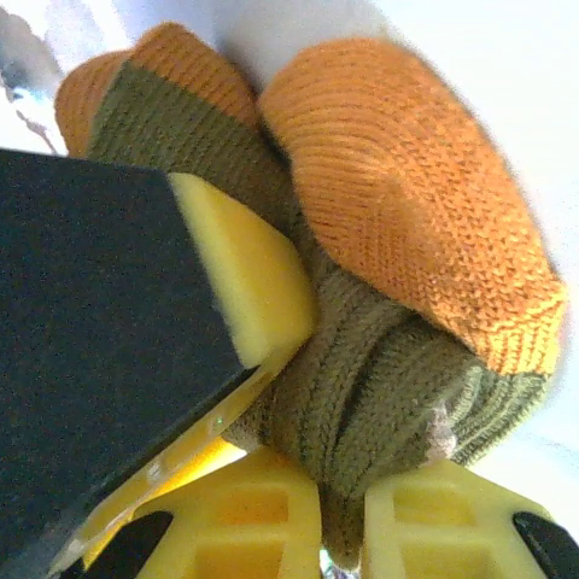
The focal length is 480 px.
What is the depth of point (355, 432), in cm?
7.1
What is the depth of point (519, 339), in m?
0.070
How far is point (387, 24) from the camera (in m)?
0.067
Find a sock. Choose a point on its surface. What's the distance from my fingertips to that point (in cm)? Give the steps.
Where the fingertips would meet: pixel (343, 459), depth: about 9.4 cm
Sock: pixel (409, 198), depth: about 7.0 cm
Forward = object depth - fingertip depth = 7.0 - 9.4 = -2.4 cm
Right of the fingertips: about 0.9 cm
Down from the fingertips: about -4.7 cm
Straight-line distance = sqrt(forward^2 + right^2 + down^2) = sqrt((-2.4)^2 + 0.9^2 + (-4.7)^2) = 5.4 cm
